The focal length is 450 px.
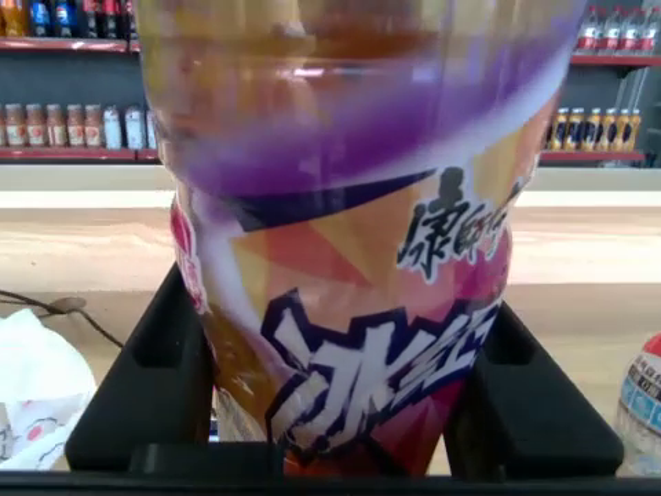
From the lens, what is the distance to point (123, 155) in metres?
1.810

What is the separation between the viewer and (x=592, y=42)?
1.973 m

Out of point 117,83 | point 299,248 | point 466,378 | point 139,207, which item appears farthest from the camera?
point 117,83

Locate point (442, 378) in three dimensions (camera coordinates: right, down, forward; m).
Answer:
(0.019, 0.022, 0.079)

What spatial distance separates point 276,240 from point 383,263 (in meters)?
0.015

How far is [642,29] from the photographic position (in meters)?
2.033

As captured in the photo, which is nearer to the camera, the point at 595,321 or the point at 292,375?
the point at 292,375

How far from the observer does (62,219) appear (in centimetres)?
54.6

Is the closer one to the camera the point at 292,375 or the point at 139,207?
the point at 292,375

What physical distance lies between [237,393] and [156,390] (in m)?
0.016

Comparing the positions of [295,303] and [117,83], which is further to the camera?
[117,83]

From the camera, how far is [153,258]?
594mm

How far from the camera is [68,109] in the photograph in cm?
175.4

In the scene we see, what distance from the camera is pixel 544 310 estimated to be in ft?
2.029

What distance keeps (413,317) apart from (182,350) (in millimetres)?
42

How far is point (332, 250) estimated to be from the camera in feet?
0.205

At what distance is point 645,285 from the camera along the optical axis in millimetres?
718

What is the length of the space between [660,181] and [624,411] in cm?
46.0

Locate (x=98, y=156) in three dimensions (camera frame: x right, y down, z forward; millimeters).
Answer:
(-956, -379, 1762)

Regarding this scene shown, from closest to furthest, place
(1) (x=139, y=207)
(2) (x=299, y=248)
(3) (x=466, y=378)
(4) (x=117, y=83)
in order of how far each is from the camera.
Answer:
1. (2) (x=299, y=248)
2. (3) (x=466, y=378)
3. (1) (x=139, y=207)
4. (4) (x=117, y=83)

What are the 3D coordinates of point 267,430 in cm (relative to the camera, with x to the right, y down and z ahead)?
(-1.2, 3.3, 8.1)

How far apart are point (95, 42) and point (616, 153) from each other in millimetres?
2245
